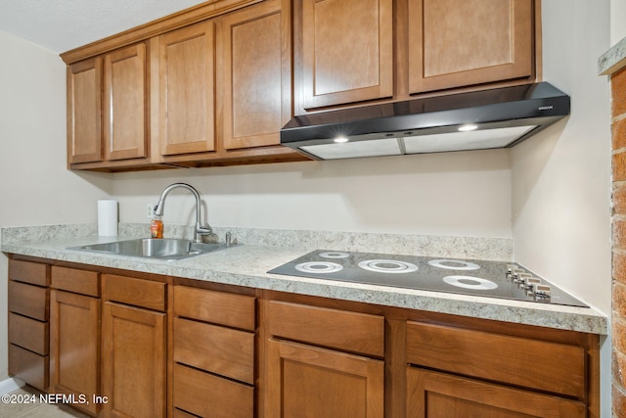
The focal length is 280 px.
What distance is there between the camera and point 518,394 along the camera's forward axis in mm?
770

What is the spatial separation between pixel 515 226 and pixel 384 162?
2.22 ft

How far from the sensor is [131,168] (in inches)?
84.1

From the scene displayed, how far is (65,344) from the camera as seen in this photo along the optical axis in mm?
1565

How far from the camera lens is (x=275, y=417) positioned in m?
1.04

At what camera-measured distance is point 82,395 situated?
1.50m

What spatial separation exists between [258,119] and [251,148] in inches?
5.9

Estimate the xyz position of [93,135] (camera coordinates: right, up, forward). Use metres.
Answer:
(-1.54, 0.51, 1.97)

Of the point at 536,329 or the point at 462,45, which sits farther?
the point at 462,45

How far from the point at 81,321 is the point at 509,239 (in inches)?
87.2

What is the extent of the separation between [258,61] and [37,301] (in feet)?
6.18

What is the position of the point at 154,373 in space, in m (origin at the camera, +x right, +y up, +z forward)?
(-0.73, -0.75, 1.29)

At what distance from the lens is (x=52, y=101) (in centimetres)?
203

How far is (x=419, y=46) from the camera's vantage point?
1.14 m

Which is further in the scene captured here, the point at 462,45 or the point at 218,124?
the point at 218,124

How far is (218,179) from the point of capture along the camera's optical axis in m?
1.93

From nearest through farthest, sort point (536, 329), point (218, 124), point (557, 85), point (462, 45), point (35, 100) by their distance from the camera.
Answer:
point (536, 329)
point (557, 85)
point (462, 45)
point (218, 124)
point (35, 100)

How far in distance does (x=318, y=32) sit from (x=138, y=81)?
1.22 meters

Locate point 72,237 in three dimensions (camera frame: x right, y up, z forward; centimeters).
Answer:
(-180, -21, 211)

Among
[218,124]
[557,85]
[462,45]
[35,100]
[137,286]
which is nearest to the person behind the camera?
[557,85]

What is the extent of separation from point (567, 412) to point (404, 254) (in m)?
0.83

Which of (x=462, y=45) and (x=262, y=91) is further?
(x=262, y=91)

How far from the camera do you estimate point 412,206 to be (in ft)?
4.86
